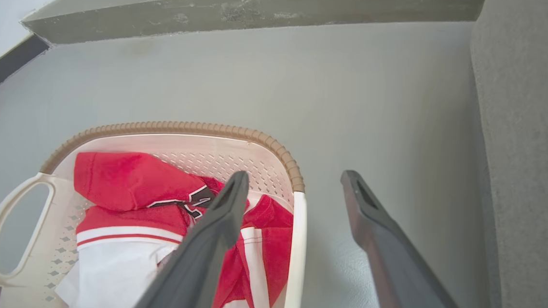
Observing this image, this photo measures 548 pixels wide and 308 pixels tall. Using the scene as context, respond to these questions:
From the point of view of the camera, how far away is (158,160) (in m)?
0.263

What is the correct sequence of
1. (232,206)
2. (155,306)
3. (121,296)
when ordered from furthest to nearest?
(121,296) → (232,206) → (155,306)

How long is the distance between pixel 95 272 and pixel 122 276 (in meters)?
0.026

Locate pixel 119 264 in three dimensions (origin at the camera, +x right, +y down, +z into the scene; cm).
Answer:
(-14.8, 10.6, 22.6)

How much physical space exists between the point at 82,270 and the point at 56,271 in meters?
0.049

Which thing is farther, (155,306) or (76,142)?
(76,142)

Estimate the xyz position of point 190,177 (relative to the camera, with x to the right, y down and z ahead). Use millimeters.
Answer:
(-95, 27, 274)

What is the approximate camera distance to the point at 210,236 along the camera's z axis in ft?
0.248

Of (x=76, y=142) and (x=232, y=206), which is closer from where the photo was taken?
(x=232, y=206)

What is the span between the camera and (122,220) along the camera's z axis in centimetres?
24.1

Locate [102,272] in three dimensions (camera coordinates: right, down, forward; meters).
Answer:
(-0.163, 0.113, 0.224)

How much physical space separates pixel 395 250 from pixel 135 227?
246 mm

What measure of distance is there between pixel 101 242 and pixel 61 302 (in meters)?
0.085

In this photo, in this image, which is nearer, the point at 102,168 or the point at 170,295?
the point at 170,295

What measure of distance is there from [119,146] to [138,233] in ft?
0.312

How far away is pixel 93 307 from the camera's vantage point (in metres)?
0.218

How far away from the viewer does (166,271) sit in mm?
65

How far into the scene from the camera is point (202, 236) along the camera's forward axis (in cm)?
7.4

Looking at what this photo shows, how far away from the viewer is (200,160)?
0.262m

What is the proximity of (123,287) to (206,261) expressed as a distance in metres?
0.218

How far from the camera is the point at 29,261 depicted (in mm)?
229

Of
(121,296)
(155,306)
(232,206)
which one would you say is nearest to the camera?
(155,306)

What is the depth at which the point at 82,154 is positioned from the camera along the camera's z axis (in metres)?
0.255
